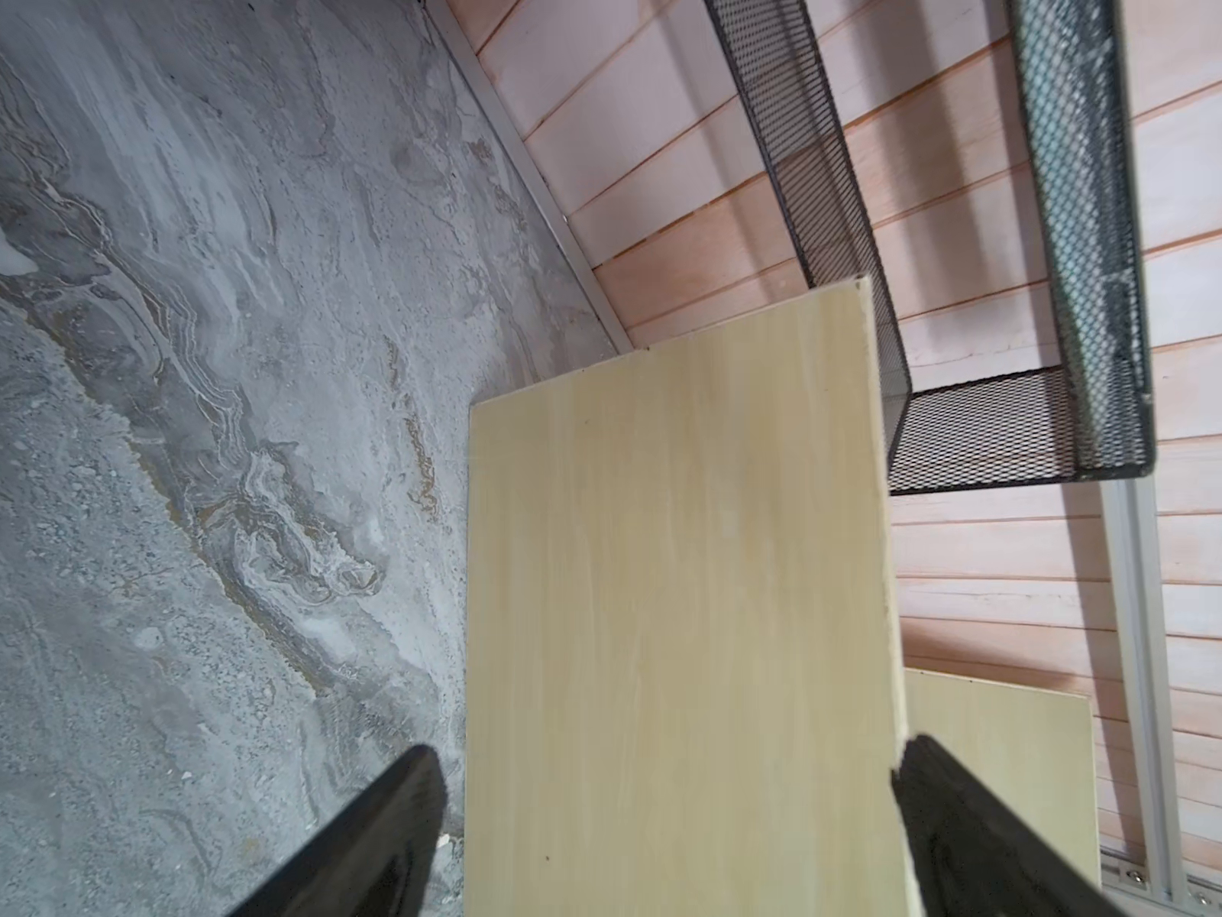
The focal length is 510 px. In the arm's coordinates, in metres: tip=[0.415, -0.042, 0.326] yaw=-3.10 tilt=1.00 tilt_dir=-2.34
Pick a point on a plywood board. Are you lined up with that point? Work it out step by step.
Plywood board: at (688, 676)
Going straight down, the gripper lands at: (275, 620)
Offset right in the picture ~ 0.129 m
Offset up in the picture ~ -0.022 m
Picture right, in the arm's axes = (cos(yaw), sin(yaw)) = (cos(-3.10), sin(-3.10)) = (-0.999, -0.042)
Picture up, in the arm's axes = (-sin(yaw), cos(yaw)) = (0.042, -0.999)
Move = offset right * picture right + offset up * picture up = 0.129 * (-0.999, -0.042) + (-0.022) * (0.042, -0.999) = (-0.130, 0.017) m
Target = tip + move = (0.415, -0.042) + (-0.130, 0.017) = (0.285, -0.025) m
Distance to move = sqrt((-0.130)**2 + 0.017**2) = 0.131 m
Lined up (within 0.02 m)? 0.131 >= 0.02, so no
